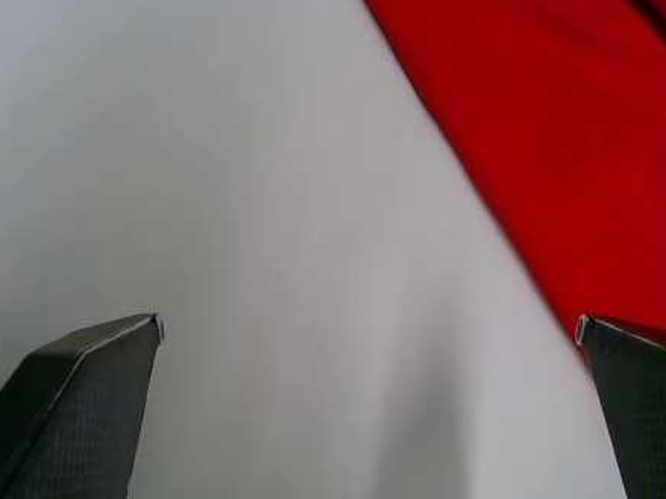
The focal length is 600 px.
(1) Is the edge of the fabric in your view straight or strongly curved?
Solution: Mostly straight
(2) Along the viewing direction, how far away is the spot at (645, 94)? Answer in mm.
Solution: 184 mm
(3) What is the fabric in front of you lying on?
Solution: The fabric is lying on a pale, smooth surface.
(4) Estimate depth: pixel (269, 285). Answer in mm.
Solution: 143 mm
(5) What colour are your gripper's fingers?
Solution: Dark grey or black
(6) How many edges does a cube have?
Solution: Twelve
